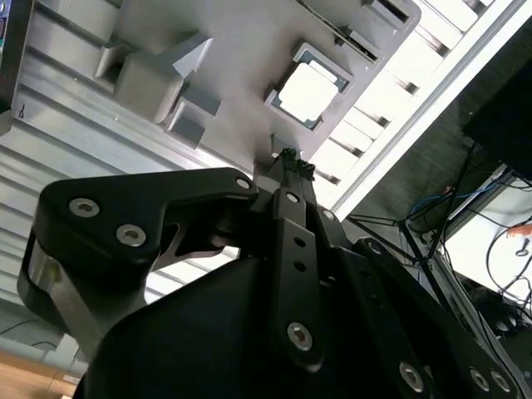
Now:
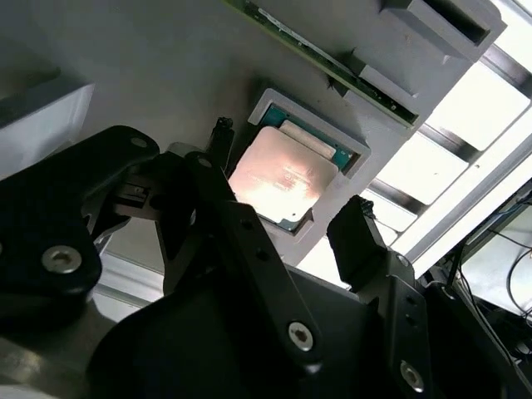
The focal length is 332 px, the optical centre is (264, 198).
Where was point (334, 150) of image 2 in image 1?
[336, 78]
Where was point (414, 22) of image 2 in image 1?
[376, 12]
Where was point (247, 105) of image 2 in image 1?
[290, 53]
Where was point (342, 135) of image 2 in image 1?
[340, 69]
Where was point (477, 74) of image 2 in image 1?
[413, 41]
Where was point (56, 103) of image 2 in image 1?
[203, 43]
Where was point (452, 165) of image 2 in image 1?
[403, 95]
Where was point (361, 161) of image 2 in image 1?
[350, 85]
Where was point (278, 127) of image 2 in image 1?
[308, 63]
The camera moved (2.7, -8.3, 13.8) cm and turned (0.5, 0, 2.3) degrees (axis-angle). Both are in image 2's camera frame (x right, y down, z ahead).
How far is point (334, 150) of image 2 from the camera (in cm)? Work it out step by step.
In image 1: (336, 78)
Lens distortion: small
Corrected for the turn = (336, 78) rotated by (-0.5, 0, -2.3) degrees = (331, 78)
Parallax in y = 78 - 150 = -72 px
Pixels from centre = 78 - 198 = -120 px
Depth = (focal length * move down - pixels from centre * move ahead) / parallax = (332 * (-8.3) - (-120) * 13.8) / (-72) = (-2755.6 - (-1656)) / (-72) = -1099.6 / (-72) = 15.3 cm
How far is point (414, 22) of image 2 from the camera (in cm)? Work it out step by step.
In image 1: (376, 12)
Lens distortion: small
Corrected for the turn = (376, 12) rotated by (-0.5, 0, -2.3) degrees = (368, 11)
Parallax in x = 368 - 414 = -46 px
Pixels from centre = 368 - 264 = 104 px
Depth = (focal length * move right - pixels from centre * move ahead) / parallax = (332 * 2.7 - 104 * 13.8) / (-46) = (896.4 - 1435.2) / (-46) = -538.8 / (-46) = 11.7 cm
